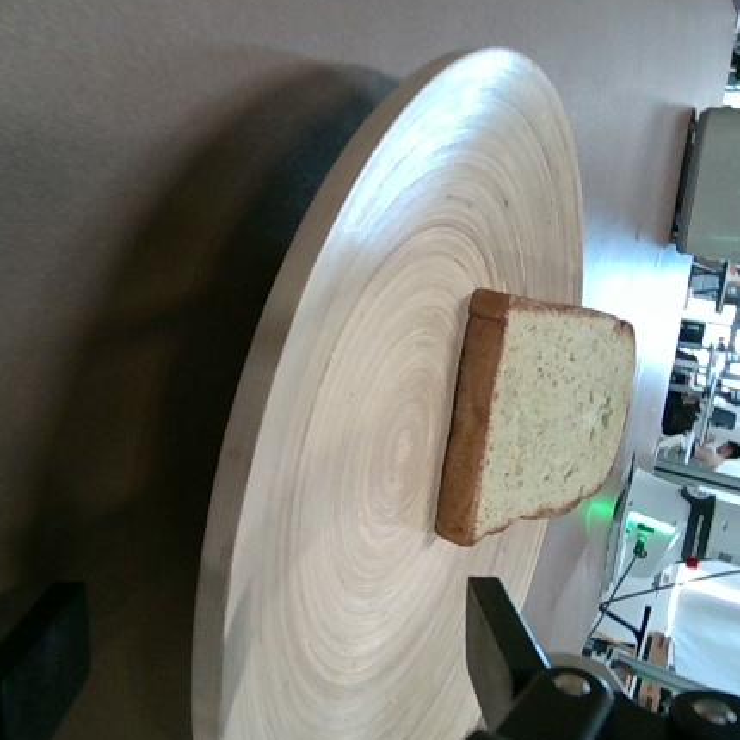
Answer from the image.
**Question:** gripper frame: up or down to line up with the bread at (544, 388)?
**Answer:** up

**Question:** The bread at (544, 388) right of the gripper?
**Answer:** yep

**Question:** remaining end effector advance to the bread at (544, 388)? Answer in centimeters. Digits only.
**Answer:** 15.7

